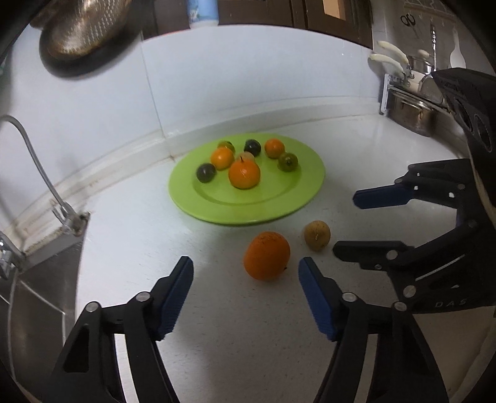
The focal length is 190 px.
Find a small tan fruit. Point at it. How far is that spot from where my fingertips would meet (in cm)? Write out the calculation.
Where the fingertips would meet: at (245, 260), depth ≈ 13.1 cm
Small tan fruit: at (316, 234), depth ≈ 16.2 cm
Forward = object depth - fingertip depth = 16.2 - 13.1 = 3.1 cm
Right of the fingertips ≈ 6.4 cm
Down from the fingertips ≈ -1.3 cm
Distance = √(forward² + right² + down²) = √(3.1² + 6.4² + (-1.3)²) = 7.2 cm
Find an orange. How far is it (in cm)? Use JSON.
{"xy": [266, 256], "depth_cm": 13.7}
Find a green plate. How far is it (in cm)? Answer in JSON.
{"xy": [248, 214], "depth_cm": 19.9}
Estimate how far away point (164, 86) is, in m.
0.267
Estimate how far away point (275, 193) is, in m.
0.233
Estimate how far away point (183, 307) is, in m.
0.146
